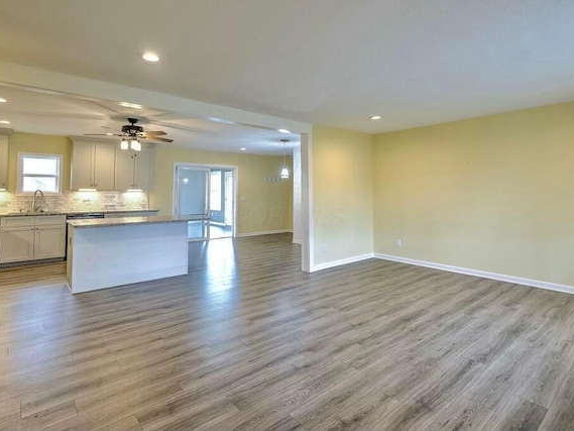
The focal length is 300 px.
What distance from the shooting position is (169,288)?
4.36m

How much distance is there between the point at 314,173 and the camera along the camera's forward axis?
17.9ft

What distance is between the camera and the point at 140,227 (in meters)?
4.67

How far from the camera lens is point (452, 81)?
342cm

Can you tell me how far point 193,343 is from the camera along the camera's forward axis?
9.01 ft

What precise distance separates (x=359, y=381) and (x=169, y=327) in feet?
6.29

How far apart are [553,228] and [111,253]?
632 centimetres

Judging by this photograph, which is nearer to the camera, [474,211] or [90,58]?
[90,58]

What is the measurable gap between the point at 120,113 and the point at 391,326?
184 inches

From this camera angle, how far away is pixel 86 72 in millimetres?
3060

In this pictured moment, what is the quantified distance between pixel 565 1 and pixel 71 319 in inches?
197

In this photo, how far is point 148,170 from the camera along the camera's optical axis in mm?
7400

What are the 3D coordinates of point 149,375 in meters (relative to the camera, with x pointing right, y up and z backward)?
(-1.03, -1.20, -2.24)

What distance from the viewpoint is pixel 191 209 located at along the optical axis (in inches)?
337

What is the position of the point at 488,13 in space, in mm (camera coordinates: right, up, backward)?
(1401, 1404, -2163)

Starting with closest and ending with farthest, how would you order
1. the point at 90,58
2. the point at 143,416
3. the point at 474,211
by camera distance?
the point at 143,416 < the point at 90,58 < the point at 474,211

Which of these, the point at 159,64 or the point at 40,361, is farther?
the point at 159,64

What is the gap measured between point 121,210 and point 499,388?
752cm

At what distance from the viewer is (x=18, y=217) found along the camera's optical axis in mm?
5486

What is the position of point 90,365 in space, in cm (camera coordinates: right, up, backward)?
(-155, -118, -236)

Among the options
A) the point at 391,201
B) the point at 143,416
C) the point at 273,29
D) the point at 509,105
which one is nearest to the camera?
the point at 143,416

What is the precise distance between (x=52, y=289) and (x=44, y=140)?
373 cm

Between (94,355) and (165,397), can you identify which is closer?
(165,397)
